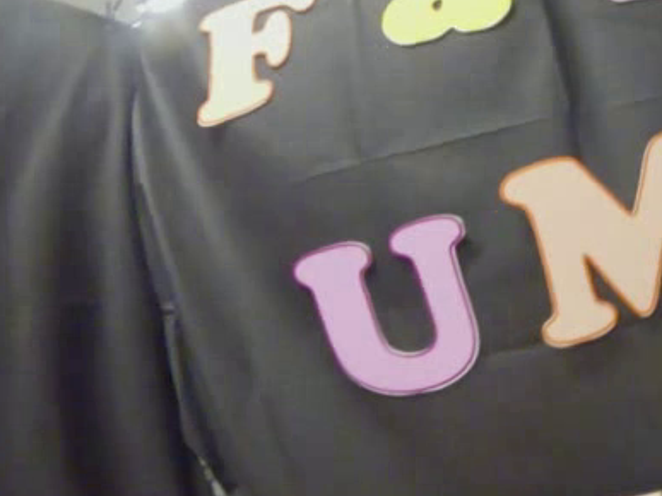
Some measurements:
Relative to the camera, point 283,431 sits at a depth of 99.7cm.
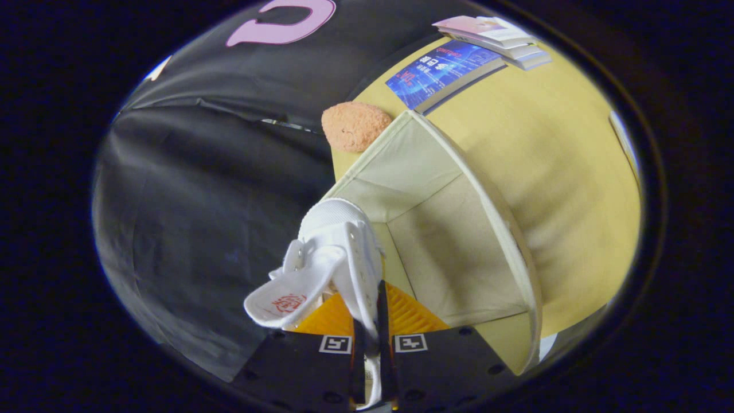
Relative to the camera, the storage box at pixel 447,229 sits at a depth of 26.2cm.
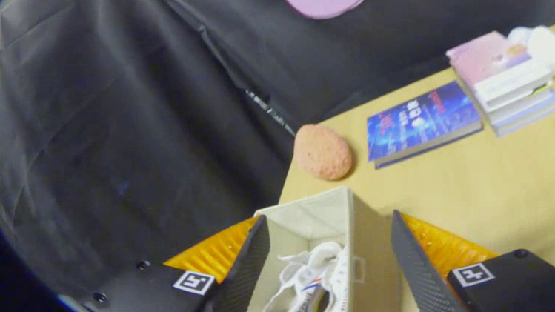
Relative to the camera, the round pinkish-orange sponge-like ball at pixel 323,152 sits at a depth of 56.7cm.
